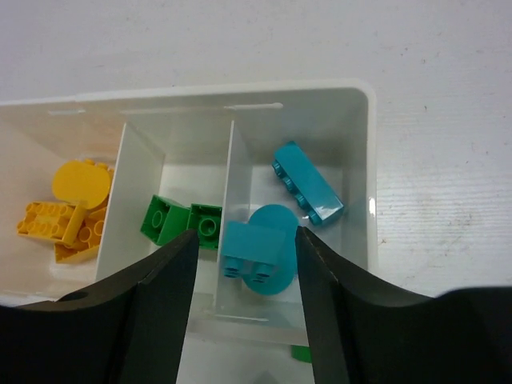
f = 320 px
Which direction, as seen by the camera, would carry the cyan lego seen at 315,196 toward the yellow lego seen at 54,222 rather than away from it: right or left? Left
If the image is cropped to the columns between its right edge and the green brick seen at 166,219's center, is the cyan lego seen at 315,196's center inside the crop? Yes
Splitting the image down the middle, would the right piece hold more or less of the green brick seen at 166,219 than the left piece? Less
